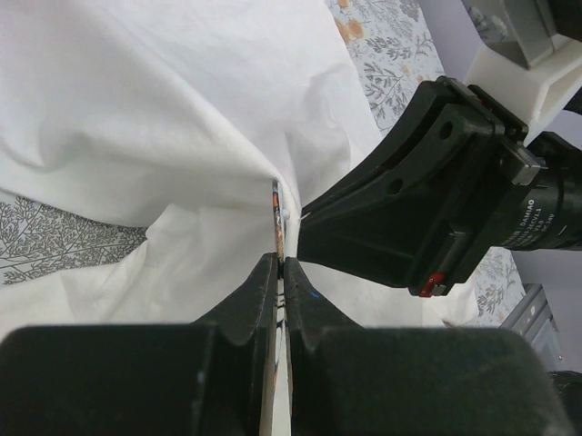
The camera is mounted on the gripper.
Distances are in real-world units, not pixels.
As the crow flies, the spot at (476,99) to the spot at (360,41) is 370 mm.
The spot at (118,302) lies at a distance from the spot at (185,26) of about 247 mm.
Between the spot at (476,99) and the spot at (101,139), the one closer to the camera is the spot at (476,99).
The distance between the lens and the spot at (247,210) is 198 mm.
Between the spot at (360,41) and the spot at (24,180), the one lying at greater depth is the spot at (360,41).
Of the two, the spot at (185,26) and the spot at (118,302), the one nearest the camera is the spot at (118,302).
